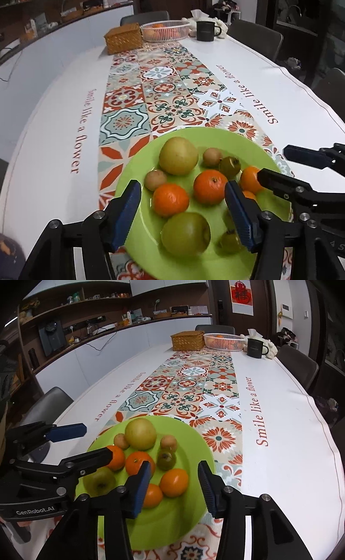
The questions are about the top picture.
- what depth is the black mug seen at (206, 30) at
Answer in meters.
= 0.604
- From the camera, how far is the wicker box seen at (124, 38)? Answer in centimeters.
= 57.8
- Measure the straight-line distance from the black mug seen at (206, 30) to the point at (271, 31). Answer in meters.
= 0.290
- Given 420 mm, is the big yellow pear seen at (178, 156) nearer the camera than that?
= Yes.
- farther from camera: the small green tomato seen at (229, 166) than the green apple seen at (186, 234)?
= Yes.
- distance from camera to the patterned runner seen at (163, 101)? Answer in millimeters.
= 341
